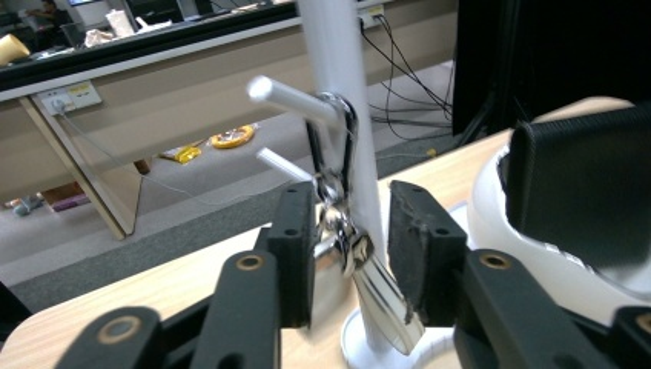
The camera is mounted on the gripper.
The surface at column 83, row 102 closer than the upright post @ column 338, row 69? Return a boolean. false
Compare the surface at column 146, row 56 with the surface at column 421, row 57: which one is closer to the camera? the surface at column 146, row 56
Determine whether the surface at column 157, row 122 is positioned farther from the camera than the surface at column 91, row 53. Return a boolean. true
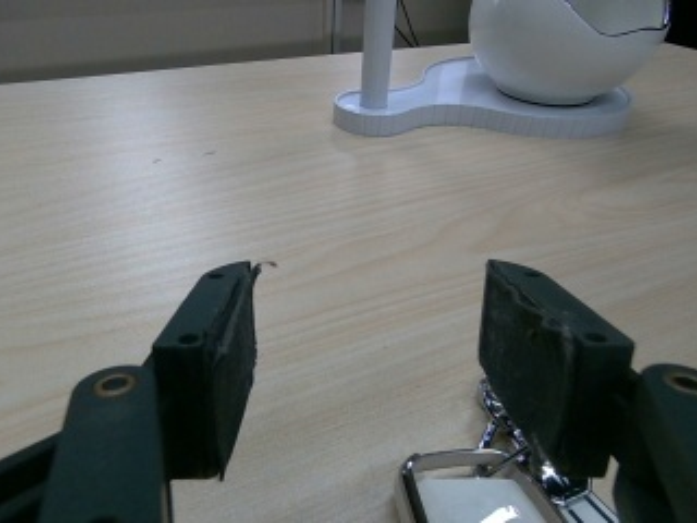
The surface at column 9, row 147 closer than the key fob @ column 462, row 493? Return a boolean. false
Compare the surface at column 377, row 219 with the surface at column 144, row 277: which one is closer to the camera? the surface at column 144, row 277
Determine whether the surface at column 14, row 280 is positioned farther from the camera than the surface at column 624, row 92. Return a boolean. false
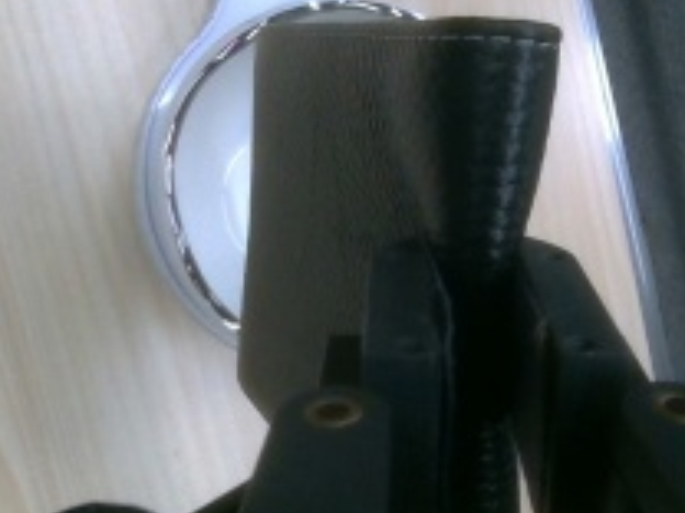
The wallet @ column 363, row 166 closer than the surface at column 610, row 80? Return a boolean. true
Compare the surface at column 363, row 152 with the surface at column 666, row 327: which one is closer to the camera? the surface at column 363, row 152
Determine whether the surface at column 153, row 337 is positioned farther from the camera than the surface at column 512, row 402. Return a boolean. true
